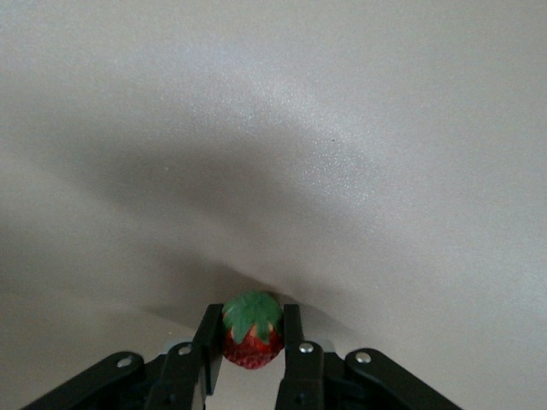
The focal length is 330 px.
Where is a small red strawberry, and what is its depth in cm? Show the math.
Position in the image: (253, 315)
Endpoints: (252, 291), (253, 368)
Size in the image = sqrt((253 - 252)**2 + (368 - 291)**2) = 77 px
Actual size ~ 3.2 cm
Depth = focal length * actual size / size in the image = 330 * 3.2 / 77 = 13.7 cm
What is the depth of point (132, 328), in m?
0.16
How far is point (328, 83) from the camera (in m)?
0.14
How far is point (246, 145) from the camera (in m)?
0.15
